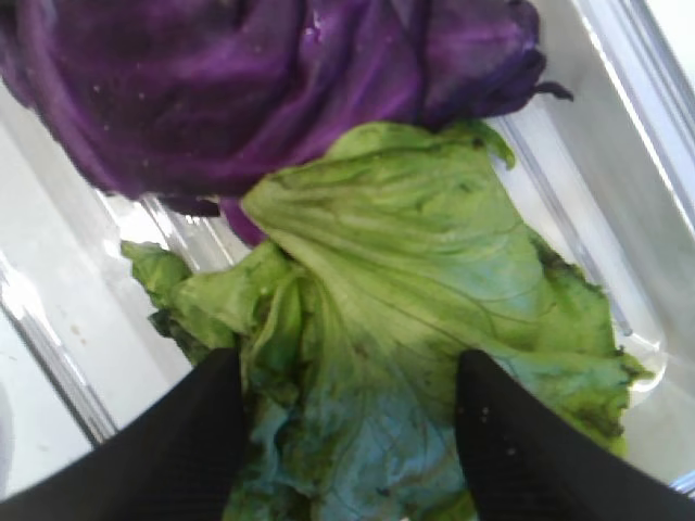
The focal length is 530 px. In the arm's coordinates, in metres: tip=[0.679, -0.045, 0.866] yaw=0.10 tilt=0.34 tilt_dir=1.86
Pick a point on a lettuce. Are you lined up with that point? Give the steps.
Lettuce: pixel (413, 325)
Where the gripper would land: (349, 390)
Offset right in the picture ≈ 0.014 m
Offset up in the picture ≈ 0.016 m
Picture right, in the arm's axes = (cos(yaw), sin(yaw)) = (cos(0.10), sin(0.10)) = (0.995, 0.100)
Picture up, in the arm's axes = (-sin(yaw), cos(yaw)) = (-0.100, 0.995)
Move = offset right × picture right + offset up × picture up = 0.014 × (0.995, 0.100) + 0.016 × (-0.100, 0.995) = (0.012, 0.017) m
New position = tip + move = (0.679, -0.045) + (0.012, 0.017) = (0.691, -0.028) m
Length of the move = √(0.012² + 0.017²) = 0.021 m
Lined up (within 0.02 m)? 0.021 ≥ 0.02, so no
